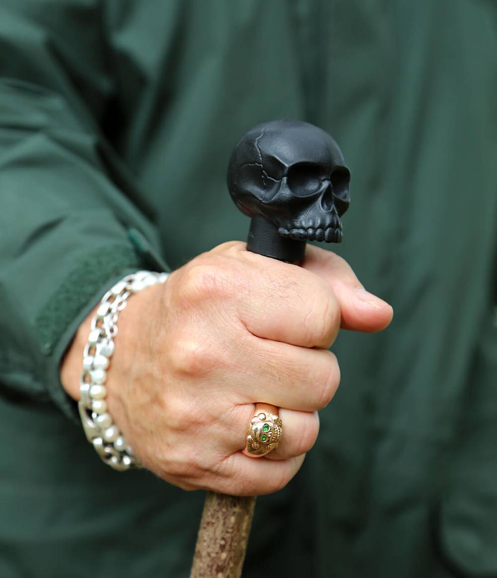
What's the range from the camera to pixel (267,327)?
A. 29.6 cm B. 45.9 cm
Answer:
A
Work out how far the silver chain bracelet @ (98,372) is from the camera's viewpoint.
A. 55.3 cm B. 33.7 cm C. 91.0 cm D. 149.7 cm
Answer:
B
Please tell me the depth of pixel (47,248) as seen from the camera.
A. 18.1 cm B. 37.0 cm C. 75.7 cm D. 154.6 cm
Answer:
B
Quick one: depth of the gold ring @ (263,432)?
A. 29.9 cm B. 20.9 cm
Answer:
A
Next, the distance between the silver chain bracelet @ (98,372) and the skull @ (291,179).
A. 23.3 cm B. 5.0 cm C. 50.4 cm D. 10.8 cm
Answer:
D
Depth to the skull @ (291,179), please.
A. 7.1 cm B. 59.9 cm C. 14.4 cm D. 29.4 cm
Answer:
D
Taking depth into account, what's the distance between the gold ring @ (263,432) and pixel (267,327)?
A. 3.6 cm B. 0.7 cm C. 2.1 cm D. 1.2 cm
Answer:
A
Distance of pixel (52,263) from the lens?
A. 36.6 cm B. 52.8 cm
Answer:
A
